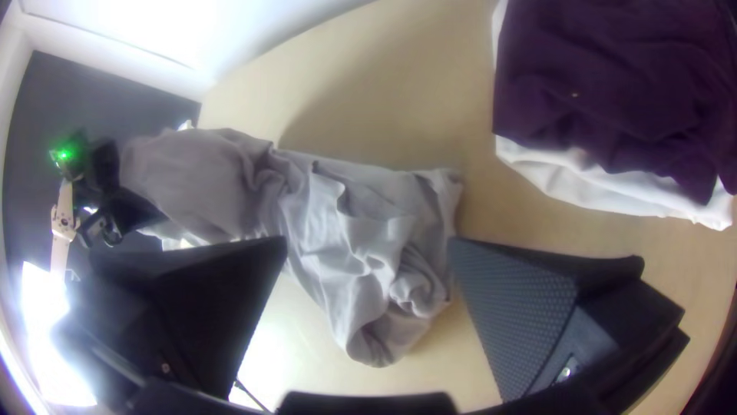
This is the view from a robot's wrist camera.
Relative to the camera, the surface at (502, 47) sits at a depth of 18.4 centimeters.
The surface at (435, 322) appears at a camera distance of 22.2 centimeters.
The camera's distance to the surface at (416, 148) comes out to 26.8 centimeters.
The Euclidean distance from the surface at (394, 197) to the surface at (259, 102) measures 40.1 centimeters.
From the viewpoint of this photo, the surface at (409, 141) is 27.4 centimeters away.
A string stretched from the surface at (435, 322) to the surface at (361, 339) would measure 7.7 centimeters.
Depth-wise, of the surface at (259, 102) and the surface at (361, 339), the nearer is the surface at (361, 339).
